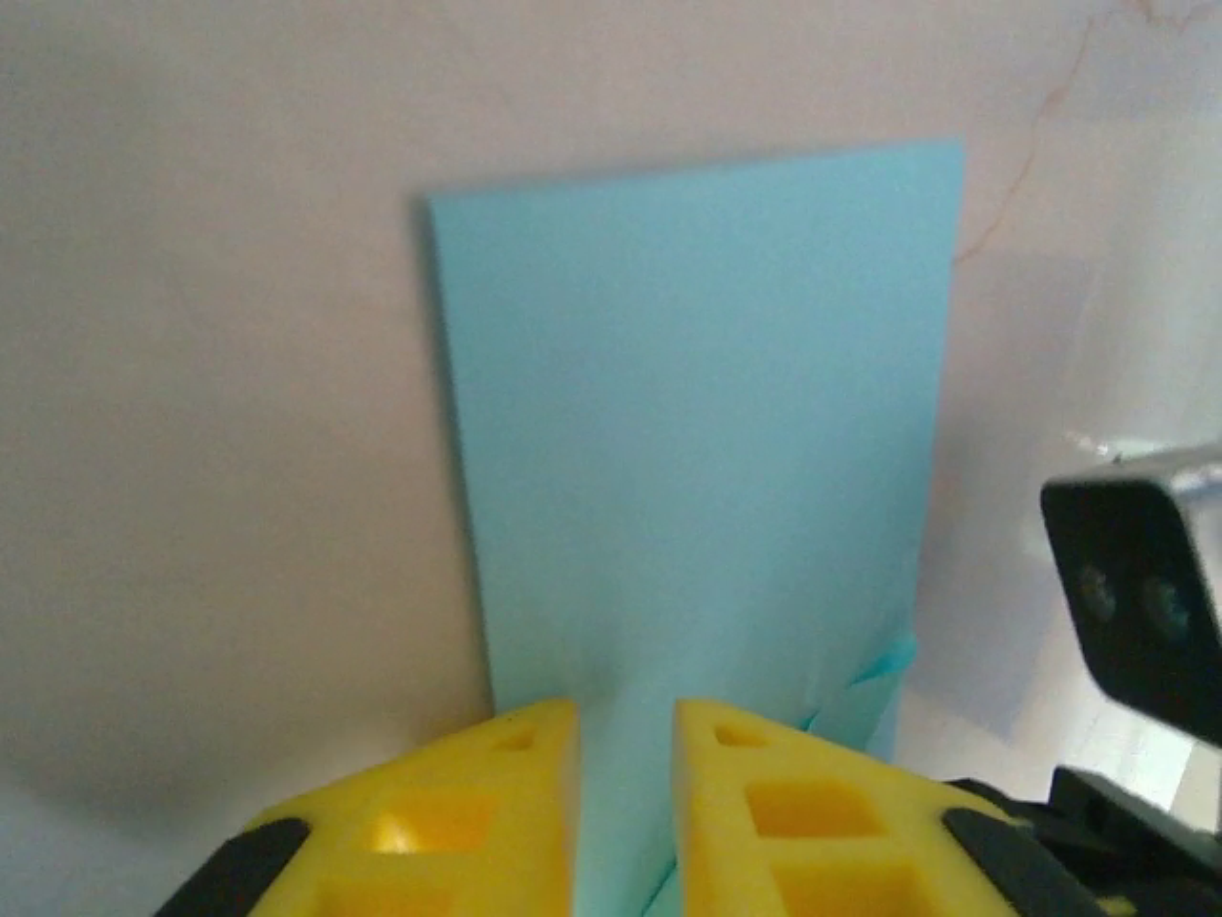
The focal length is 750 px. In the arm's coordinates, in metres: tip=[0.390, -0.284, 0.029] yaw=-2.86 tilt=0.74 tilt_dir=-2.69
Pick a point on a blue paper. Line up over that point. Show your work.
Blue paper: pixel (697, 354)
Spot straight below the gripper: (584, 707)
Error right in the image: about 0.018 m
Error up in the image: about 0.045 m
Image right, in the arm's axes = (cos(yaw), sin(yaw)) = (cos(-2.86), sin(-2.86)) = (-0.961, -0.278)
Image up, in the arm's axes = (-sin(yaw), cos(yaw)) = (0.278, -0.961)
Move = error right * image right + error up * image up = 0.018 * (-0.961, -0.278) + 0.045 * (0.278, -0.961) = (-0.005, -0.048) m
Goal = tip + move = (0.390, -0.284) + (-0.005, -0.048) = (0.385, -0.332) m
Distance to move = sqrt((-0.005)^2 + (-0.048)^2) = 0.048 m
Lined up already (within 0.02 m)? 0.048 >= 0.02, so no
